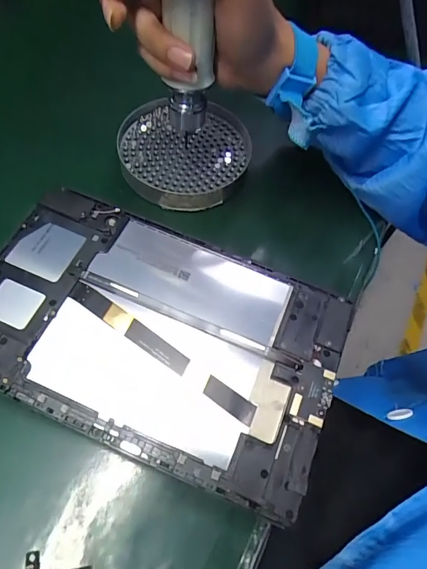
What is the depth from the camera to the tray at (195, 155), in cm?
37.1
